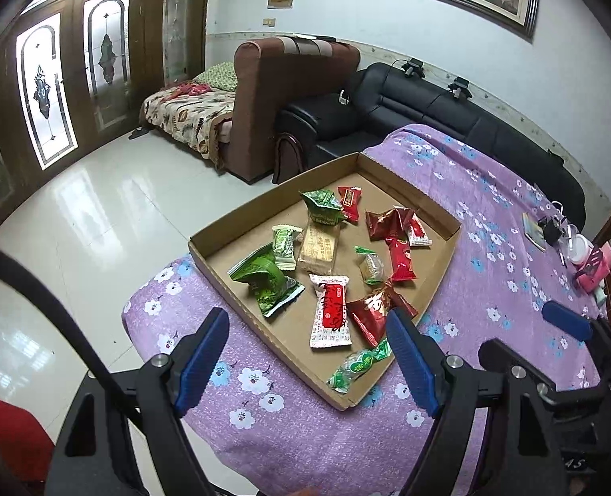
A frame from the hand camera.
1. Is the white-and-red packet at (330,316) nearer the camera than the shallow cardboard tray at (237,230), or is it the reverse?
the white-and-red packet
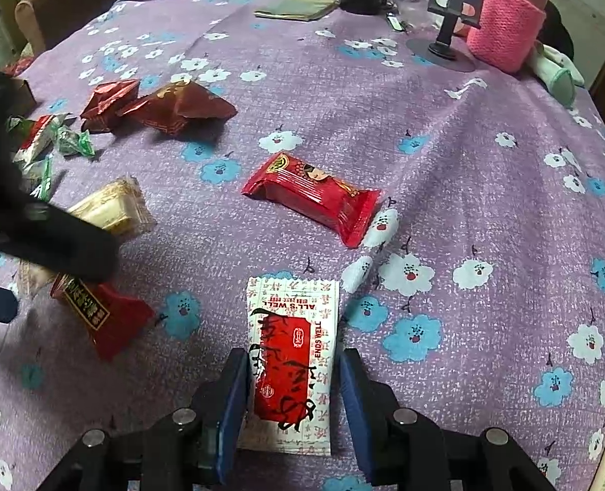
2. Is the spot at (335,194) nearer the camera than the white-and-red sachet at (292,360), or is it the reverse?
the white-and-red sachet at (292,360)
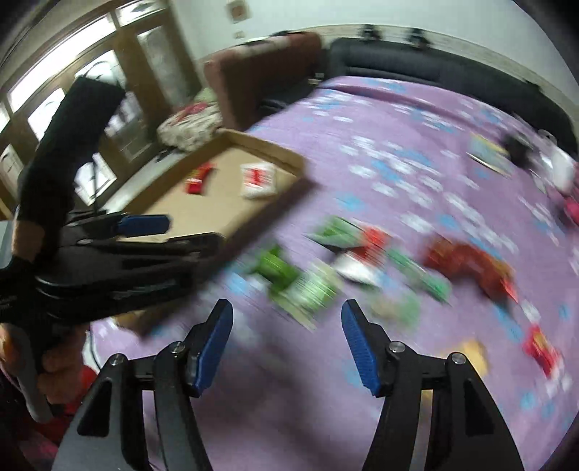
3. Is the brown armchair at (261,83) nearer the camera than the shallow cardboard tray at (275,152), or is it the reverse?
the shallow cardboard tray
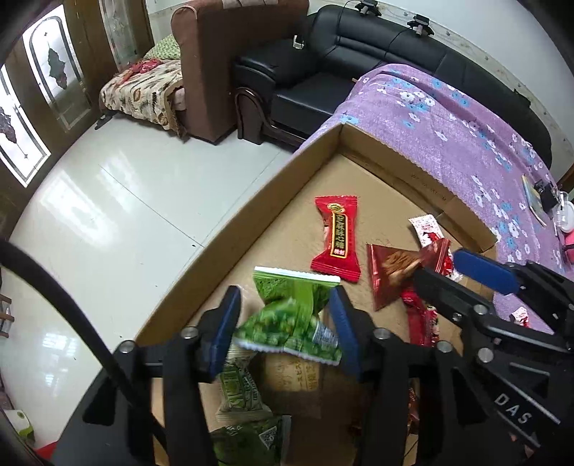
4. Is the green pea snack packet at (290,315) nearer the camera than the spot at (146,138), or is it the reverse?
the green pea snack packet at (290,315)
